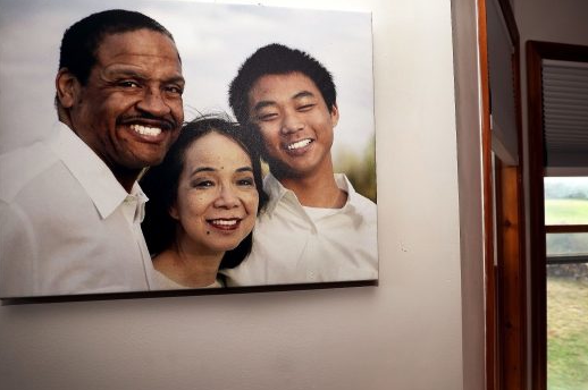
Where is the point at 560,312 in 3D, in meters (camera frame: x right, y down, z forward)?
(1.37, 0.60, 2.43)

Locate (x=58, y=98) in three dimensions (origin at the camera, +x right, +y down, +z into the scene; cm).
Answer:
(-54, -22, 119)

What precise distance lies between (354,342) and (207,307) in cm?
39

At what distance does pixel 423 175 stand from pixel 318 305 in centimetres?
45

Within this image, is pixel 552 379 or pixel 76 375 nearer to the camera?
pixel 76 375

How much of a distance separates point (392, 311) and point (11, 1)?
3.89 ft

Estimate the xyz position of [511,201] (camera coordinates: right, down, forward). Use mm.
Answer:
(968, 28, 2137)

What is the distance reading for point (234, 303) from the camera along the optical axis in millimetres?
1240

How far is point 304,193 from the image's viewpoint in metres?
1.25

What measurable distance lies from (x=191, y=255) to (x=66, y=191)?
320mm

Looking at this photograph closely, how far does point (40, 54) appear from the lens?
46.9 inches

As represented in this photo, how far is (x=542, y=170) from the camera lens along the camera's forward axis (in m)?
2.33

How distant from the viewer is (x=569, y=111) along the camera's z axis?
2.38 metres

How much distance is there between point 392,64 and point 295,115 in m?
0.31

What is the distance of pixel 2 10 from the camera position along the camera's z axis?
119 cm

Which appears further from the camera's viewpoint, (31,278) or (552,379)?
(552,379)

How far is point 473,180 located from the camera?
1.37 meters

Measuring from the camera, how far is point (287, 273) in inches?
48.7

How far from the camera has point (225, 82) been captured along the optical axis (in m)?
1.24

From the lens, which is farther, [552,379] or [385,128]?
[552,379]

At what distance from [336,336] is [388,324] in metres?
0.15
